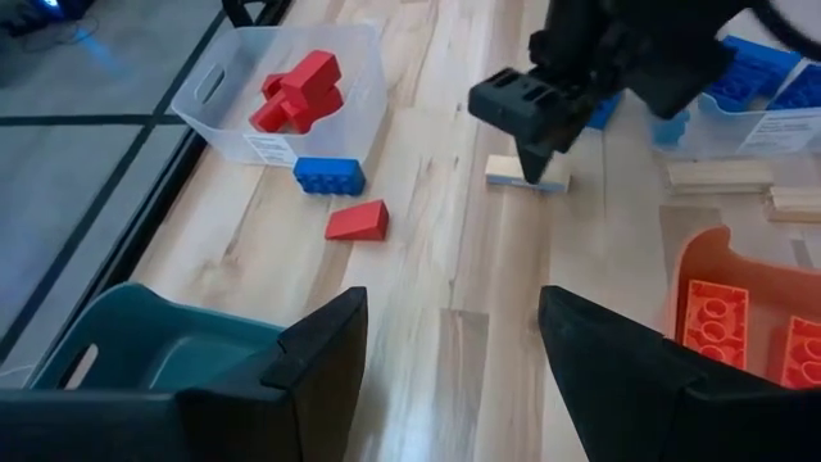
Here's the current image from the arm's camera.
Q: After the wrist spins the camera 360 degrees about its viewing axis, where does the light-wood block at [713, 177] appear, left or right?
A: right
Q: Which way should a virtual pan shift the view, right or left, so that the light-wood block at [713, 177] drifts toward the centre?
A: right
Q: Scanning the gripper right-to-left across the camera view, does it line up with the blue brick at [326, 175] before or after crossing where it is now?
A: after
